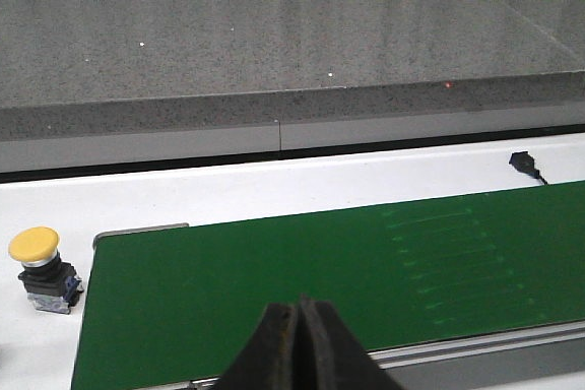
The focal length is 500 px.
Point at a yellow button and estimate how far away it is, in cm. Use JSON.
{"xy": [36, 244], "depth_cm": 40.9}
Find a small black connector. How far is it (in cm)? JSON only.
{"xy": [521, 161], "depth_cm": 60.3}
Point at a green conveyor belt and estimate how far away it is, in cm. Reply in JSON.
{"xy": [482, 263], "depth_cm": 39.9}
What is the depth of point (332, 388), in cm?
7.9
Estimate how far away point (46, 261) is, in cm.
41.0
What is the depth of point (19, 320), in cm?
44.3
